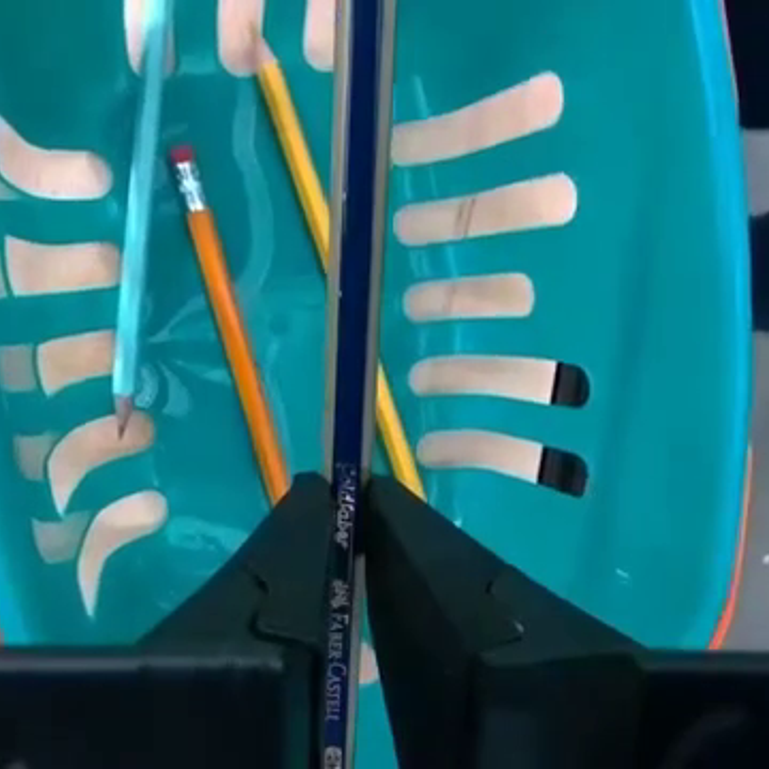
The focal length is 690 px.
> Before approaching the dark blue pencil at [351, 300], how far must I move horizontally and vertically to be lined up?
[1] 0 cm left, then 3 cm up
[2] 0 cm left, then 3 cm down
1
